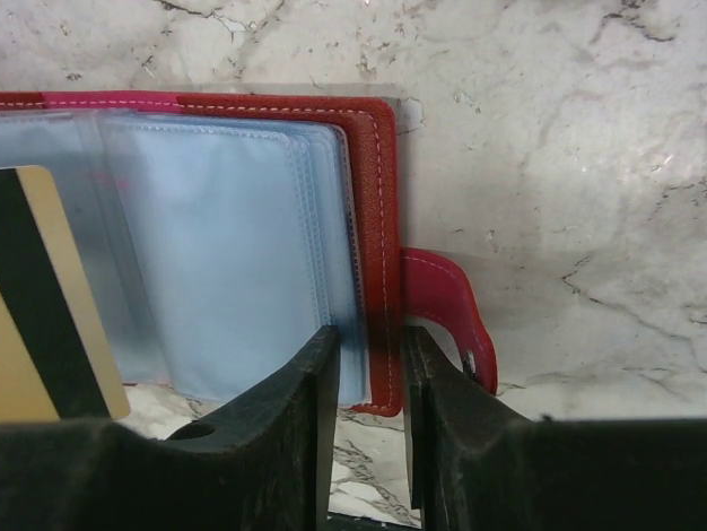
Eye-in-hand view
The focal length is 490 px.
The gold card at pixel (12, 362) would end up on which side, left or right, if the picture were turned through 180°?
right
Nudging the gold card at pixel (12, 362) so it sits nearer the image's vertical centre line means moving it which way, right or left?
right
